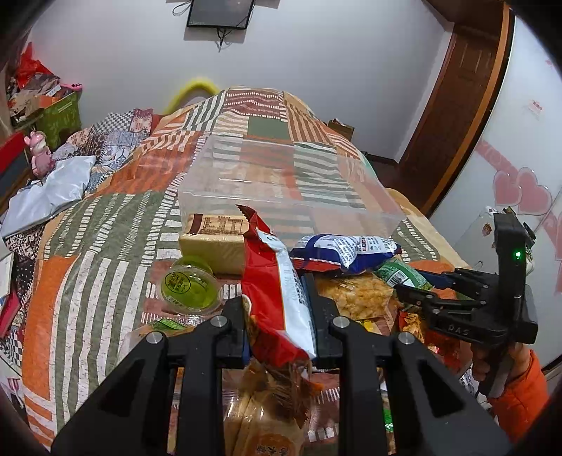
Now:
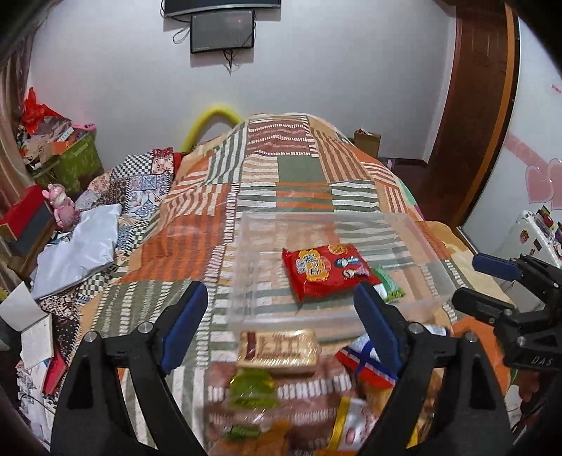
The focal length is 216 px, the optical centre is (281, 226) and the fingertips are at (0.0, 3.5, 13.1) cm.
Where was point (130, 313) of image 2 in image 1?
[89, 220]
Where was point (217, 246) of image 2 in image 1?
[182, 173]
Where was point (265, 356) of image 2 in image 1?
[207, 232]
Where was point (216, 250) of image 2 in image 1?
[180, 175]
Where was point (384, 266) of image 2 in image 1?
[335, 204]
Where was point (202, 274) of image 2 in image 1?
[164, 188]
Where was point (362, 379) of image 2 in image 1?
[306, 270]
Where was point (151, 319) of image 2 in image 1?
[109, 220]
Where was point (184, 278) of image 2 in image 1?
[147, 190]
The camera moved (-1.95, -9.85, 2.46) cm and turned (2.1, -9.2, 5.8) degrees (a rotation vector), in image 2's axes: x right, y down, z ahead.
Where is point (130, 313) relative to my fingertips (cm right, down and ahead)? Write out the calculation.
Same point in image 1: (89, 220)
Lens distortion: too large to triangulate
Depth: about 23.3 cm
Right of the camera: about -21.5 cm
Down from the camera: about 12.4 cm
Offset = (right, down, depth) - fingertips = (-21.5, 12.4, 23.3) - (0.0, 3.5, 13.1) = (-21.5, 8.9, 10.2) cm
Would closing now pinch that exact spot? no
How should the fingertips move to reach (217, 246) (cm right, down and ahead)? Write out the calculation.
Same point in image 1: (182, 173)
Lens distortion: too large to triangulate
Depth: about 34.7 cm
Right of the camera: about -10.6 cm
Down from the camera: about 3.3 cm
Offset = (right, down, depth) - fingertips = (-10.6, 3.3, 34.7) - (0.0, 3.5, 13.1) = (-10.6, -0.2, 21.6) cm
Would closing now pinch that exact spot? no
